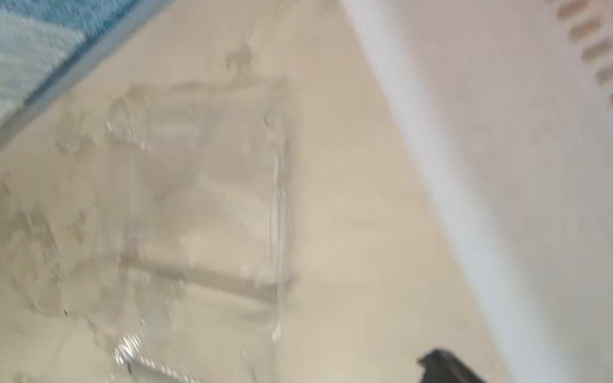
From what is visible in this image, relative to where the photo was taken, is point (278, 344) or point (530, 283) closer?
point (530, 283)

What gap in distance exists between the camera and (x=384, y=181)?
0.896 ft

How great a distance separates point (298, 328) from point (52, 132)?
0.288 m

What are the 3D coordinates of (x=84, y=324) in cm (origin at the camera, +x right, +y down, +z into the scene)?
(-19.3, 10.9, 40.0)

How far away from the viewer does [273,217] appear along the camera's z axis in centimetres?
30.6

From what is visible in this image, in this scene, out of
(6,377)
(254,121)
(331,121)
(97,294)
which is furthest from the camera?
(6,377)

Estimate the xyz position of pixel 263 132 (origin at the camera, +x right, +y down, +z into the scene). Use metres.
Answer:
(-0.029, -0.036, 0.306)

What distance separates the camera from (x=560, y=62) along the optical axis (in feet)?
0.715

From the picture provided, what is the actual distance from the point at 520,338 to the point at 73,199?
36.4 centimetres

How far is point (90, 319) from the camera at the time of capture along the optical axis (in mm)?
396

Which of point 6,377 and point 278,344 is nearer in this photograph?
point 278,344

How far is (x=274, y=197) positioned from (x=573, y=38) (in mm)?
165

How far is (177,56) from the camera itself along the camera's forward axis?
0.336 meters

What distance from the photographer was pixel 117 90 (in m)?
0.369

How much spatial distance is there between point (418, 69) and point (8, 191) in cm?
46.1

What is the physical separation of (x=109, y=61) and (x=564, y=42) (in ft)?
1.023

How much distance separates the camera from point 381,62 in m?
0.156

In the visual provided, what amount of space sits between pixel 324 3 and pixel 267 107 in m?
0.068

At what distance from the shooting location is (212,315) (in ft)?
1.091

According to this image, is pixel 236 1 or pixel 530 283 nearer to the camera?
pixel 530 283

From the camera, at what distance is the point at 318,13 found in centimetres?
28.5

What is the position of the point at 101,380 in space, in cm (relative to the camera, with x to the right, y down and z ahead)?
(-17.1, 14.7, 39.2)

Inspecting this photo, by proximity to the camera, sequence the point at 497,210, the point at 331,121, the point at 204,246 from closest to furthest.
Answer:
the point at 497,210
the point at 331,121
the point at 204,246
